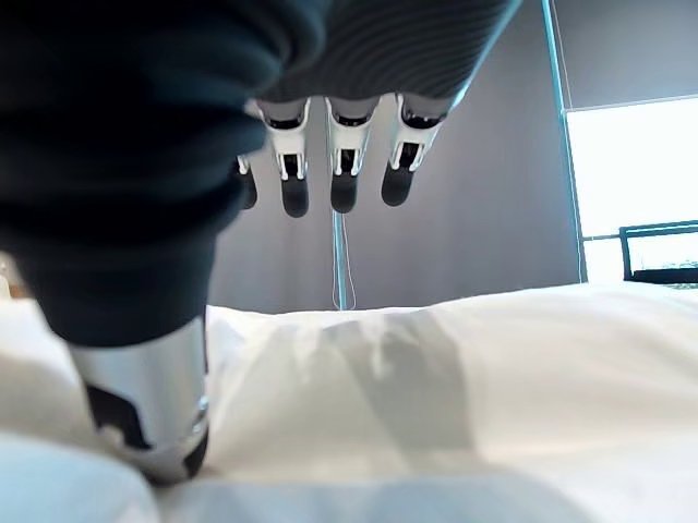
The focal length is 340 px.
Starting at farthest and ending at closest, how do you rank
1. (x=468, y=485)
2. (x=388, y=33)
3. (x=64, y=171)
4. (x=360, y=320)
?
(x=360, y=320) > (x=468, y=485) > (x=388, y=33) > (x=64, y=171)

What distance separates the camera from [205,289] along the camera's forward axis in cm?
7.7

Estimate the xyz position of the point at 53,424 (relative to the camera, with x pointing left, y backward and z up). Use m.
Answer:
(0.091, -0.108, -0.045)

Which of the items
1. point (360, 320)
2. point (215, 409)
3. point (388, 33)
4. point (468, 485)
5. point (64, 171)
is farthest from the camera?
point (360, 320)

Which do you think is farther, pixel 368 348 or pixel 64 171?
pixel 368 348

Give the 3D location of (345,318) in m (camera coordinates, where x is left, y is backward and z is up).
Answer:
(-0.002, -0.180, -0.020)

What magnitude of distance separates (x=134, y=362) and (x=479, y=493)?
0.305ft

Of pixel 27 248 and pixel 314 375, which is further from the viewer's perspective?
pixel 314 375

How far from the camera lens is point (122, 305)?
2.40 inches

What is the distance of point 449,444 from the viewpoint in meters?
0.118

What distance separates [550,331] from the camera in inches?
6.55

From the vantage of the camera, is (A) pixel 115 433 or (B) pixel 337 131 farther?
(B) pixel 337 131

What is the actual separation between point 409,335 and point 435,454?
6.2 cm

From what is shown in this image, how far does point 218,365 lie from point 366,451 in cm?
6.9

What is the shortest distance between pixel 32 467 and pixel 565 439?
0.160 m

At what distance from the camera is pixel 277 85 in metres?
0.080

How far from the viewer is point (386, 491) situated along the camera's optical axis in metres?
0.094

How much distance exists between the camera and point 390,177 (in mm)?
155

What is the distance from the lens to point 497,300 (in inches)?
7.58

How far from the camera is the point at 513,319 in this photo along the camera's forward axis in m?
0.177

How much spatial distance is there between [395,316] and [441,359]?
0.116 feet

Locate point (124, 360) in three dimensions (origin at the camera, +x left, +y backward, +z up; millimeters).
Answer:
(44, -70, -16)

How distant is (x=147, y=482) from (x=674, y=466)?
0.152 meters
